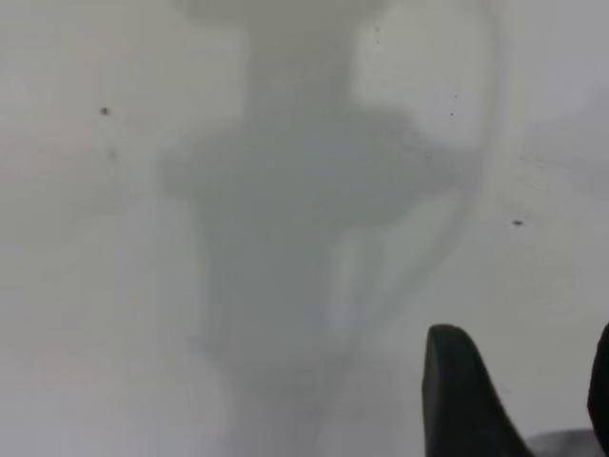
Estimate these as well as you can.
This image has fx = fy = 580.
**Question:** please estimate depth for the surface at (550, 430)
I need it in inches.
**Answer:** 14.1

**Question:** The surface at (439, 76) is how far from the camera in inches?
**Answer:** 11.3

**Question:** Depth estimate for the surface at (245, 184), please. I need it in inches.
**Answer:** 11.9

